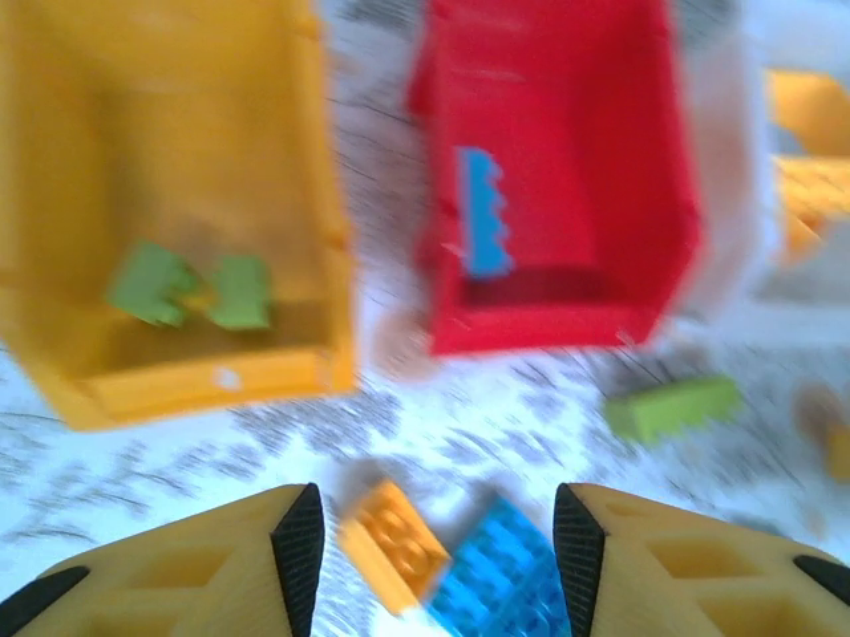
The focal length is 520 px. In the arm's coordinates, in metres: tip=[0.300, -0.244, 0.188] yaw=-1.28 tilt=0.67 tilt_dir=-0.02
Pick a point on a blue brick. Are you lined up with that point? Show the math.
Blue brick: at (486, 211)
Going straight down, the gripper lands at: (357, 448)
Offset right in the image ≈ 0.060 m
Offset up in the image ≈ 0.116 m
Image right, in the arm's axes = (cos(yaw), sin(yaw)) = (cos(-1.28), sin(-1.28)) = (0.287, -0.958)
Image up, in the arm's axes = (-sin(yaw), cos(yaw)) = (0.958, 0.287)
Move = offset right · image right + offset up · image up = 0.060 · (0.287, -0.958) + 0.116 · (0.958, 0.287) = (0.128, -0.024) m
Goal = tip + move = (0.300, -0.244) + (0.128, -0.024) = (0.428, -0.268) m
Length of the move = √(0.128² + (-0.024)²) = 0.130 m
Lined up (within 0.02 m)? 0.130 ≥ 0.02, so no
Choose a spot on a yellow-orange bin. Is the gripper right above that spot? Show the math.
Yellow-orange bin: at (173, 386)
Going straight down, the gripper lands at: (357, 448)
Offset right in the image ≈ -0.079 m
Offset up in the image ≈ 0.029 m
Image right, in the arm's axes = (cos(yaw), sin(yaw)) = (cos(-1.28), sin(-1.28)) = (0.287, -0.958)
Image up, in the arm's axes = (-sin(yaw), cos(yaw)) = (0.958, 0.287)
Move = offset right · image right + offset up · image up = -0.079 · (0.287, -0.958) + 0.029 · (0.958, 0.287) = (0.005, 0.084) m
Goal = tip + move = (0.300, -0.244) + (0.005, 0.084) = (0.305, -0.160) m
Length of the move = √(0.005² + 0.084²) = 0.084 m
Lined up (within 0.02 m)? 0.084 ≥ 0.02, so no
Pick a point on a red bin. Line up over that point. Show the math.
Red bin: at (558, 319)
Going straight down, the gripper lands at: (357, 448)
Offset right in the image ≈ 0.090 m
Offset up in the image ≈ 0.061 m
Image right, in the arm's axes = (cos(yaw), sin(yaw)) = (cos(-1.28), sin(-1.28)) = (0.287, -0.958)
Image up, in the arm's axes = (-sin(yaw), cos(yaw)) = (0.958, 0.287)
Move = offset right · image right + offset up · image up = 0.090 · (0.287, -0.958) + 0.061 · (0.958, 0.287) = (0.084, -0.069) m
Goal = tip + move = (0.300, -0.244) + (0.084, -0.069) = (0.384, -0.313) m
Length of the move = √(0.084² + (-0.069)²) = 0.109 m
Lined up to begin with (within 0.02 m)? 0.109 ≥ 0.02, so no
